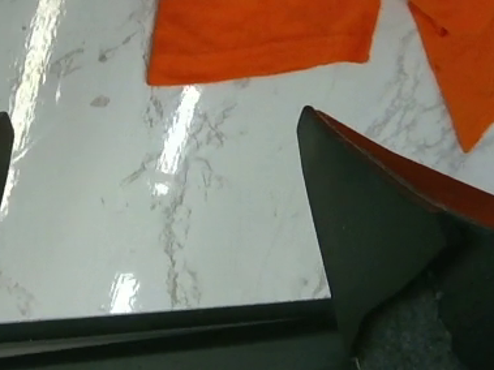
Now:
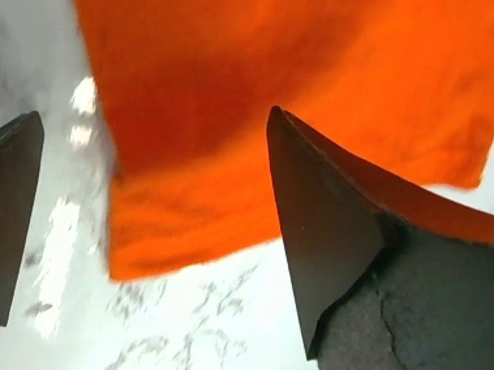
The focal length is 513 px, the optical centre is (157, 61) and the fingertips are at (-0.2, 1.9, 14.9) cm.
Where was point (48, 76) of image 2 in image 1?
out of view
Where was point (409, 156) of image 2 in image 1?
[327, 33]
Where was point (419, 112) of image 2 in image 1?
[330, 2]
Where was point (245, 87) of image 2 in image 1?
out of view
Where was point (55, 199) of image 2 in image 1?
[124, 12]
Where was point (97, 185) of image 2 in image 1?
[149, 8]
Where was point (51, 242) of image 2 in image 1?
[116, 47]
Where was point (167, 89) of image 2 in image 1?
out of view
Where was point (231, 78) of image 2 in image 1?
out of view
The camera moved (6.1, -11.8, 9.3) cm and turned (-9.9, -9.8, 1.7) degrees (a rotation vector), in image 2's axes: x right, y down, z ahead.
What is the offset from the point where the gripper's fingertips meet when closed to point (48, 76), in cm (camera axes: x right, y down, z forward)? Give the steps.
In image 1: out of view, so can't triangulate
Depth ≈ 14.7 cm
Right of the camera = (x - centre x) × depth / focal length = (48 - 157) × 14.7 / 513 = -3.1 cm
Down from the camera = (y - centre y) × depth / focal length = (76 - 61) × 14.7 / 513 = 0.4 cm
From the fingertips = (right, down, depth) - fingertips = (-3.1, 0.4, 14.7) - (-0.2, 1.9, 14.9) = (-2.9, -1.5, -0.2) cm
Would the fingertips close on that exact spot? maybe
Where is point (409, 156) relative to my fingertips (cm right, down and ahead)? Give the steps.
In image 1: (327, 33)
Lens distortion: small
Without the rotation = (327, 33) rotated by (9.9, 9.8, -1.7) degrees = (435, -71)
Disparity in y = -71 - 156 = -227 px
Pixels from centre = -71 - 61 = -132 px
Depth = (focal length × move down - pixels from centre × move ahead) / disparity = (513 × (-11.8) - (-132) × 9.3) / (-227) = (-6053.4 - (-1227.6)) / (-227) = -4825.8 / (-227) = 21.3 cm
Right of the camera ≈ 10.7 cm
Down from the camera ≈ 4.0 cm
From the fingertips = (right, down, depth) - fingertips = (10.7, 4.0, 21.3) - (-0.2, 1.9, 14.9) = (10.9, 2.1, 6.4) cm
Would the fingertips close on that exact spot? no
